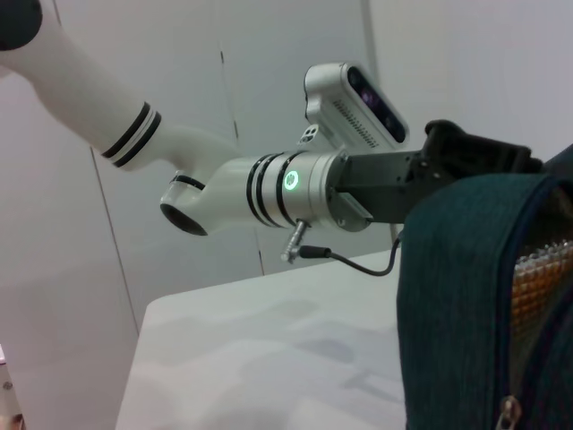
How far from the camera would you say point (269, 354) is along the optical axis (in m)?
0.47

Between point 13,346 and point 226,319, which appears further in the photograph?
point 13,346

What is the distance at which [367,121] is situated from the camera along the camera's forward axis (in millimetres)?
382

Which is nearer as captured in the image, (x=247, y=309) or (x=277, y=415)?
(x=277, y=415)

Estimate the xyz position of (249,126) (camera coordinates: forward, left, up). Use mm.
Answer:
(1440, 115, 239)

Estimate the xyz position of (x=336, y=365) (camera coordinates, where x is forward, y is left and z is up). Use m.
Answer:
(0.431, -0.035, -0.118)

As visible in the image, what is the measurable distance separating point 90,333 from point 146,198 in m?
0.42

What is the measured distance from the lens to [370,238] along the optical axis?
5.002 feet

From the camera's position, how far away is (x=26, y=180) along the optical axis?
1.45 metres

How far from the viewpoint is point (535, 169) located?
0.800ft

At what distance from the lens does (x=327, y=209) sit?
12.54 inches

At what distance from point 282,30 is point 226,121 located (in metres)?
0.27

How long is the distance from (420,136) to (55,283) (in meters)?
1.04

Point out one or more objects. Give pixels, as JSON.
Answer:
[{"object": "bag", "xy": [474, 296]}]

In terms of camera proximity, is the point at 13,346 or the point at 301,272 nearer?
the point at 301,272

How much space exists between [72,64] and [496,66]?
0.64 meters

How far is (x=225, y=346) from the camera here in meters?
0.49

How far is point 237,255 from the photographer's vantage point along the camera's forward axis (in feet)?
4.95
